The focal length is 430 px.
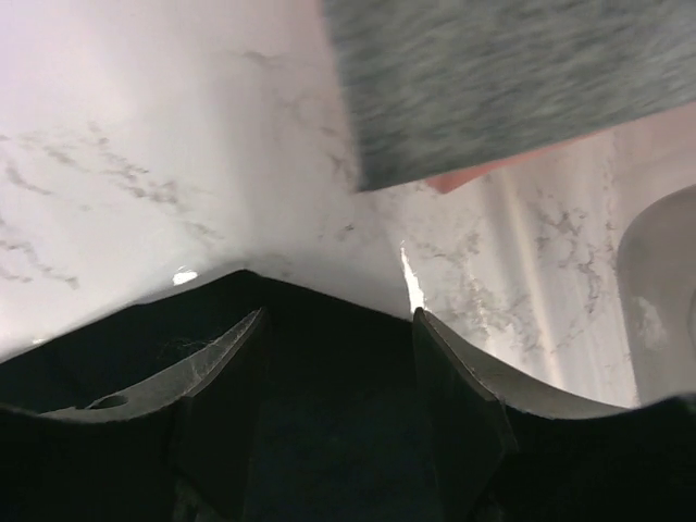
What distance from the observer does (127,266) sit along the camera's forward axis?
15.3 cm

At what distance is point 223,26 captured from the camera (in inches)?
5.43

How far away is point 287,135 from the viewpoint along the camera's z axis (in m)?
0.15

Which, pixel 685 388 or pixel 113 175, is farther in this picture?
pixel 685 388

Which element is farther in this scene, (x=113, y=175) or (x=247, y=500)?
(x=247, y=500)

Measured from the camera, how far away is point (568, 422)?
4.8 centimetres

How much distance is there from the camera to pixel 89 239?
0.492 feet

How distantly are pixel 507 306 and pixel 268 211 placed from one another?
3.89 inches

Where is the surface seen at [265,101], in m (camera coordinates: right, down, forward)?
(-0.027, -0.055, 0.144)

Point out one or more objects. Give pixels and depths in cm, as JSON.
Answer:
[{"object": "black cloth", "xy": [326, 413], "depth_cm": 16.7}]

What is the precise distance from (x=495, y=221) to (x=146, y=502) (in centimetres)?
13.8

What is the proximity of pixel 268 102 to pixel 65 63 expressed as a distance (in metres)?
0.07

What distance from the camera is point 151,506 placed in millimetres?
65

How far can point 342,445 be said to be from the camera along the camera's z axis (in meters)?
0.17

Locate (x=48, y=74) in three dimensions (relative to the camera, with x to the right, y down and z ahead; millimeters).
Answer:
(-97, -61, 137)

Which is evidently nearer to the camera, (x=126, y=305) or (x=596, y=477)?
(x=596, y=477)

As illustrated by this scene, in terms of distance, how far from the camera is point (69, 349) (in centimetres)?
15.7

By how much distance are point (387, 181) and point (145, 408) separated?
5.7cm
